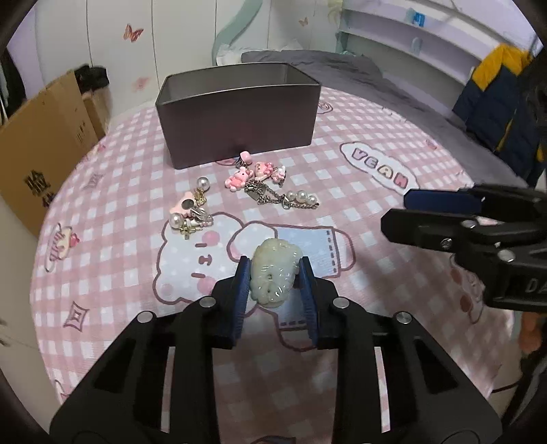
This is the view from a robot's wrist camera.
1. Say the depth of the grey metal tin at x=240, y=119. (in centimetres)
about 16.0 centimeters
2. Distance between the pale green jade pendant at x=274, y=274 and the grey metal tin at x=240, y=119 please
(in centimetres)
about 12.2 centimeters
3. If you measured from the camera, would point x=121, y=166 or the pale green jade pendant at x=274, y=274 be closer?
the pale green jade pendant at x=274, y=274
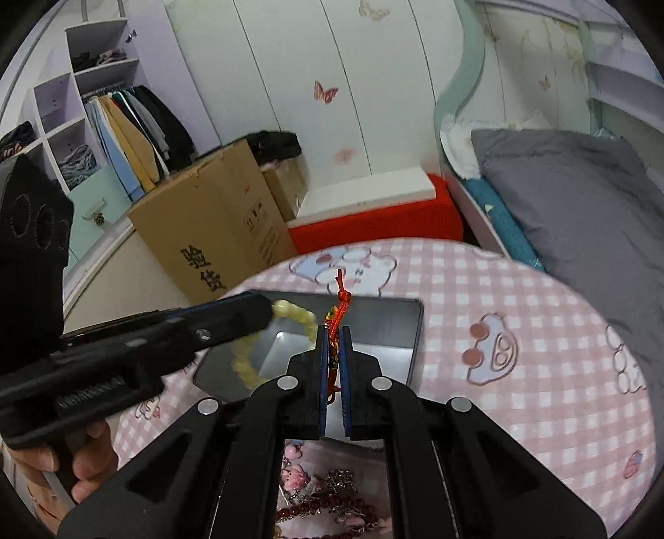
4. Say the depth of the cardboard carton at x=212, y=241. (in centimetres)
about 75.6 centimeters
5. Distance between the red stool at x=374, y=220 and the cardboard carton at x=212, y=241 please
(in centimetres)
about 64.0 centimeters
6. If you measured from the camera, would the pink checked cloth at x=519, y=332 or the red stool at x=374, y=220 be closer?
the pink checked cloth
